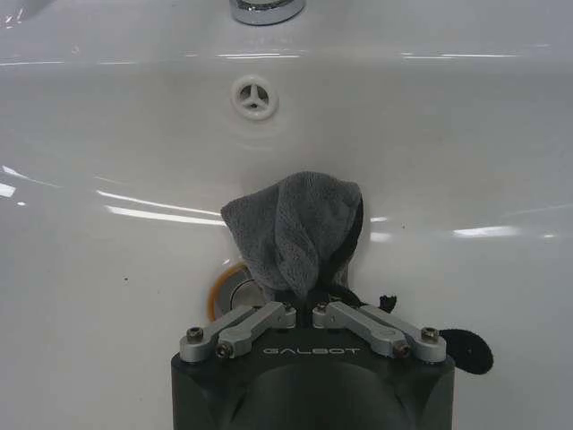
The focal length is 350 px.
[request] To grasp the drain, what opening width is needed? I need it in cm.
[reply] Approximately 2.9 cm.
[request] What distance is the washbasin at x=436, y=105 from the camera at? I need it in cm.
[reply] The washbasin at x=436, y=105 sits about 19.6 cm away.
